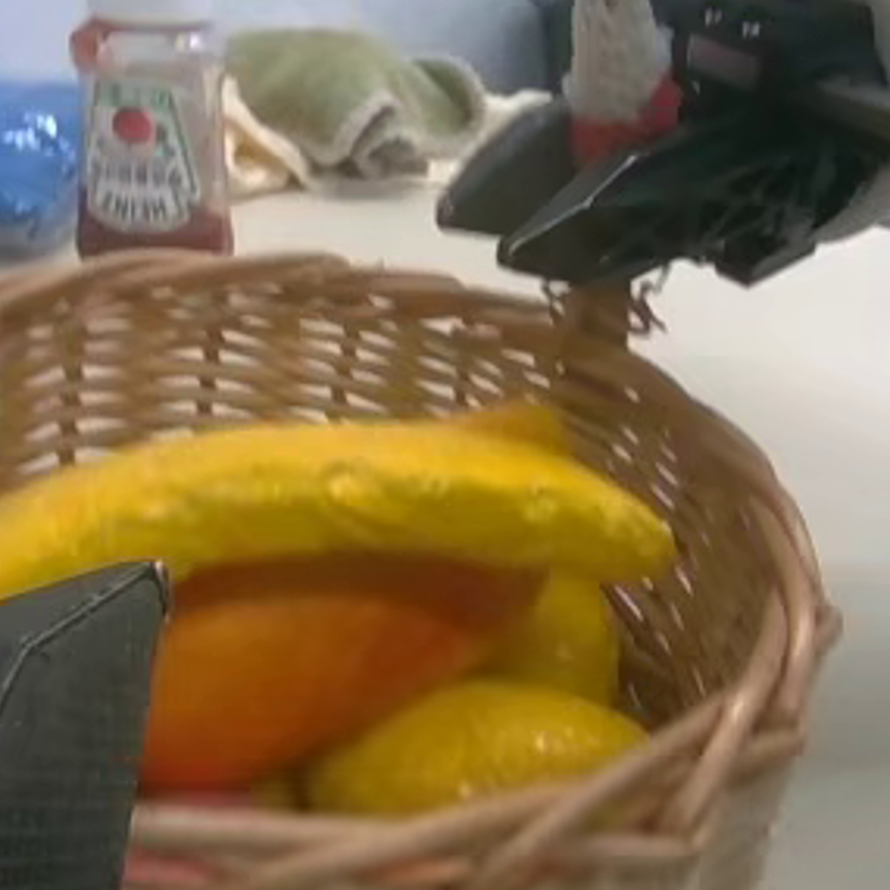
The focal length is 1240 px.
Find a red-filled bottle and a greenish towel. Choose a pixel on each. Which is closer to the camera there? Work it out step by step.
Red-filled bottle: pixel (148, 51), depth ≈ 49.8 cm
Greenish towel: pixel (370, 113), depth ≈ 73.7 cm
Depths: 49.8 < 73.7
Answer: red-filled bottle
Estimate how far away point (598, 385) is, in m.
0.285
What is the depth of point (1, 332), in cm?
27.5
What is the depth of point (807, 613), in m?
0.206
